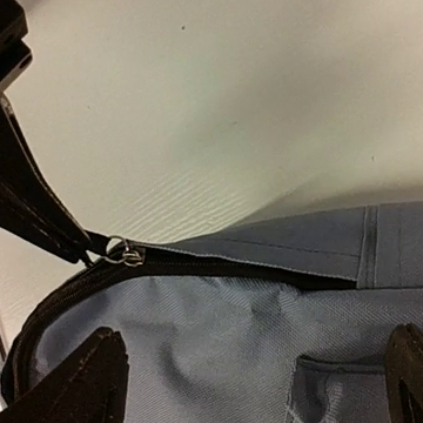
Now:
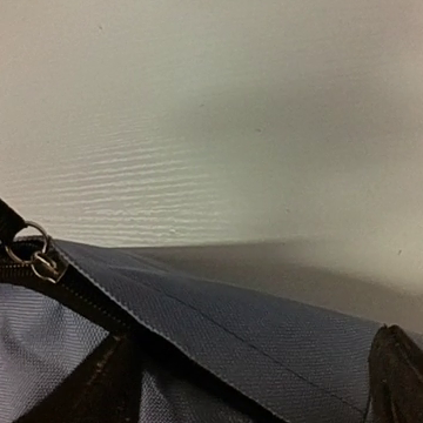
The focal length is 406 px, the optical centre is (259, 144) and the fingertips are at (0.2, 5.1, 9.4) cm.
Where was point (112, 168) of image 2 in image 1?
[147, 201]
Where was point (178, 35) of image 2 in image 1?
[147, 85]
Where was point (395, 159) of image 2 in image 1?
[342, 99]
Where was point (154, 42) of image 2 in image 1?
[133, 98]
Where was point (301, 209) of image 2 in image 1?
[290, 165]
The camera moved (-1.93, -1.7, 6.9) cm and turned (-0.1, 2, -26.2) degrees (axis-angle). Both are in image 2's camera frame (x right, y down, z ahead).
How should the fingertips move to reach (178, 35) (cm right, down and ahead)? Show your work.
Same point in image 1: (147, 85)
Lens distortion: small
Without the rotation = (147, 85) rotated by (0.1, -2, 26.2) degrees = (170, 37)
Shift in x = 170 - 178 = -8 px, too small to triangulate
Depth by eye ≈ 27.5 cm
Right of the camera ≈ -5.7 cm
Down from the camera ≈ -7.7 cm
Offset = (right, down, depth) - fingertips = (-5.7, -7.7, 27.5) - (0.2, 5.1, 9.4) = (-5.9, -12.8, 18.1) cm
If I closed now, would that point be between the fingertips? no
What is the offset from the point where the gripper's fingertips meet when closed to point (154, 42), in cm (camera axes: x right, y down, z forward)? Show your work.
Same point in image 1: (133, 98)
Lens distortion: small
Without the rotation = (133, 98) rotated by (0.1, -2, 26.2) degrees = (152, 42)
Shift in x = 152 - 154 = -2 px, too small to triangulate
Depth by eye ≈ 27.6 cm
Right of the camera ≈ -7.5 cm
Down from the camera ≈ -7.2 cm
Offset = (right, down, depth) - fingertips = (-7.5, -7.2, 27.6) - (0.2, 5.1, 9.4) = (-7.7, -12.3, 18.2) cm
If I closed now, would that point be between the fingertips? no
